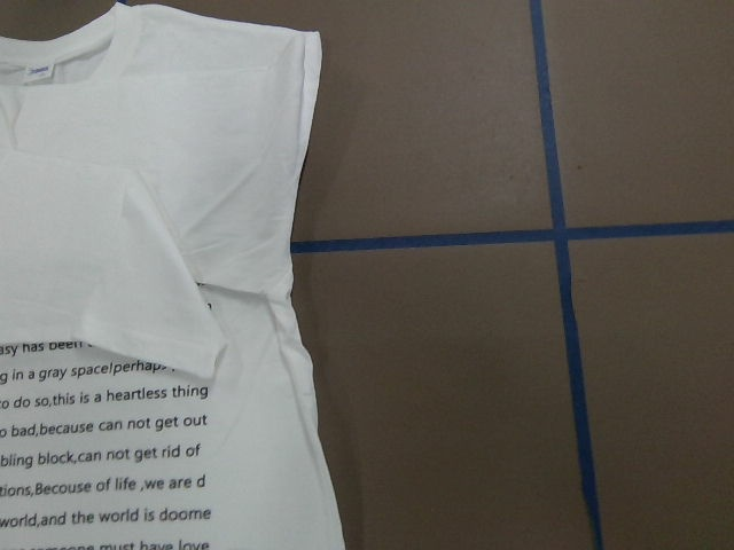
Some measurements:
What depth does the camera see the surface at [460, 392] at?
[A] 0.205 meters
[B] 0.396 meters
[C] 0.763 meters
B
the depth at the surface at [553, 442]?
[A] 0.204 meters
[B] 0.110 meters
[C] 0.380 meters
C
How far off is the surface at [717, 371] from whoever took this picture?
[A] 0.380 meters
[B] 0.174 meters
A
